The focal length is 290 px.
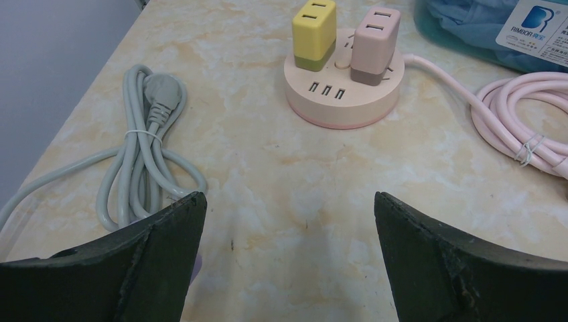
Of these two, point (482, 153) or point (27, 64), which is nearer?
point (482, 153)

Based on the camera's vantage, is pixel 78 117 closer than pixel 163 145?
No

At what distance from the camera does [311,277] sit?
19.2 centimetres

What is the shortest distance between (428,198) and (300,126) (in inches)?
4.77

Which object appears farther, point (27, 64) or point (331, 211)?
point (27, 64)

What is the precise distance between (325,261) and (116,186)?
187mm

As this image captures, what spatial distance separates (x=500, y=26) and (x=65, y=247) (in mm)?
407

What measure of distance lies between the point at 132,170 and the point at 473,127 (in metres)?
0.279

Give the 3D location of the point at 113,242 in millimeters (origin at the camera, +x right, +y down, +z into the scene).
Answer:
(-51, 24, 83)

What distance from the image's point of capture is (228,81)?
308mm

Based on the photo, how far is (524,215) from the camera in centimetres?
19.9

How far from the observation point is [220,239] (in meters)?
0.213

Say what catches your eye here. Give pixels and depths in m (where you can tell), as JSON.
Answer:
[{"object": "pink plug", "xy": [376, 35], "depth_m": 0.207}, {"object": "round pink socket", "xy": [342, 94], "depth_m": 0.242}, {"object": "grey coiled cable", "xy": [143, 151]}, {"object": "yellow plug", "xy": [315, 33], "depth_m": 0.228}, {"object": "pink cable", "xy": [516, 123]}]

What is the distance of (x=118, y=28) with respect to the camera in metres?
0.433

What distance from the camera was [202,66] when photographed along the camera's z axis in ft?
1.074

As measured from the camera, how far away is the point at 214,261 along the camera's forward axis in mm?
204

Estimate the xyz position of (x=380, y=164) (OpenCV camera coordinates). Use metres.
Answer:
(0.074, 0.002, 0.234)

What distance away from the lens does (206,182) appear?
0.793 ft
